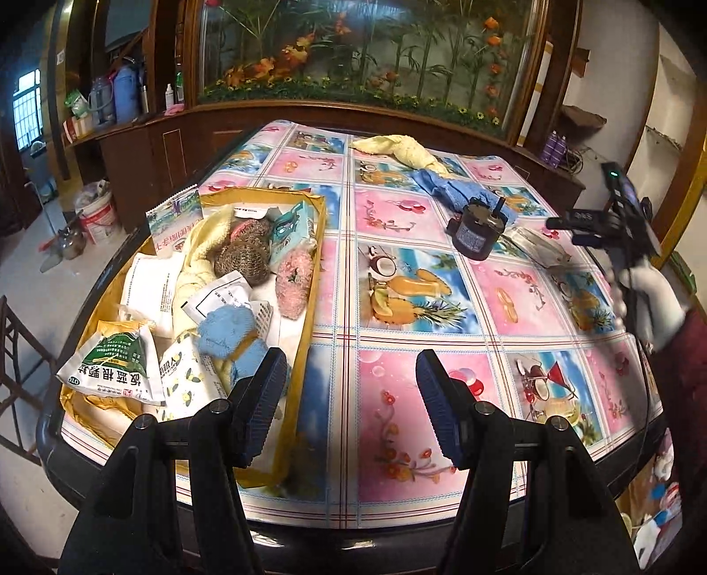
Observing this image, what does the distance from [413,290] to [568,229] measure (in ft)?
0.797

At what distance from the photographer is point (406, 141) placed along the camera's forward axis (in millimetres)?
510

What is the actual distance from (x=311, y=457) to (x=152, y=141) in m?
1.580

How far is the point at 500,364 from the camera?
230 mm

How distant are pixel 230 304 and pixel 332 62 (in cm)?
140.5

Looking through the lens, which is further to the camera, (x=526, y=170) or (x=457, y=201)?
(x=526, y=170)

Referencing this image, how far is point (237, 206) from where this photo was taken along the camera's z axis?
312 mm

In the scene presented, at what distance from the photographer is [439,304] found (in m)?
0.274

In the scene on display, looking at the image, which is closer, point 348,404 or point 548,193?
point 348,404

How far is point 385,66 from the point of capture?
1.030m

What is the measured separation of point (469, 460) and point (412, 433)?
132 millimetres

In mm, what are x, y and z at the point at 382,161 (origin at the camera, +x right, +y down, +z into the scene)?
(68, -275, 538)

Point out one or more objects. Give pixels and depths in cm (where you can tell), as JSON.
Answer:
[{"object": "yellow tray", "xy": [314, 283], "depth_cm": 20.5}, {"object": "flower display", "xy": [354, 53]}, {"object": "rolled blue cloth", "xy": [230, 330], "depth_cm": 16.3}]

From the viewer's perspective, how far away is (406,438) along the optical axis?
0.576 ft

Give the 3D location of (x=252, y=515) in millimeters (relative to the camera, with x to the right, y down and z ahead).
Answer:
(-63, 145, 123)

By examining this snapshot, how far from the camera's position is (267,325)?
0.699 feet

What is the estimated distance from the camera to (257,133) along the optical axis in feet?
1.775

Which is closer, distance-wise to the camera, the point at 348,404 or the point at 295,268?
the point at 348,404
